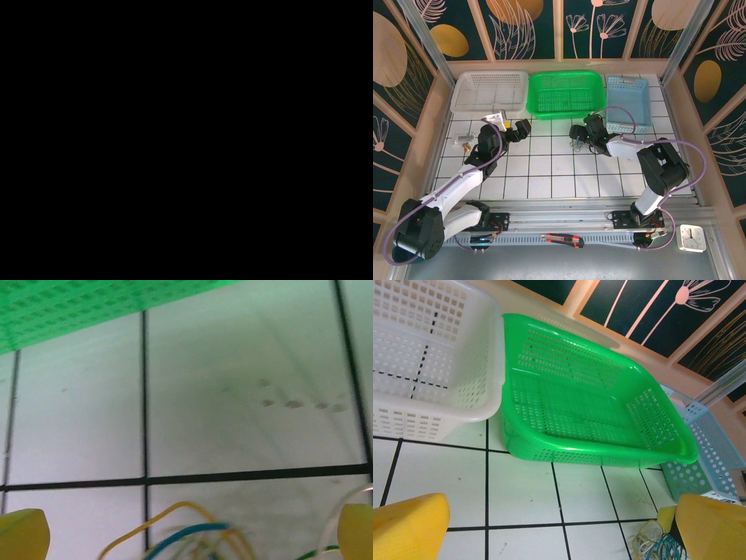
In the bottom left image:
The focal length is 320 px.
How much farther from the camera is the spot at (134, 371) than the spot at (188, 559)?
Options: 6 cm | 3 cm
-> 3 cm
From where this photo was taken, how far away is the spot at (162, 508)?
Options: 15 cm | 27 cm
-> 15 cm
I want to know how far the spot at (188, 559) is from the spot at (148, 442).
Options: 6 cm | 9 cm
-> 6 cm
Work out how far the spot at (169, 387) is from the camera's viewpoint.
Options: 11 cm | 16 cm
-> 16 cm
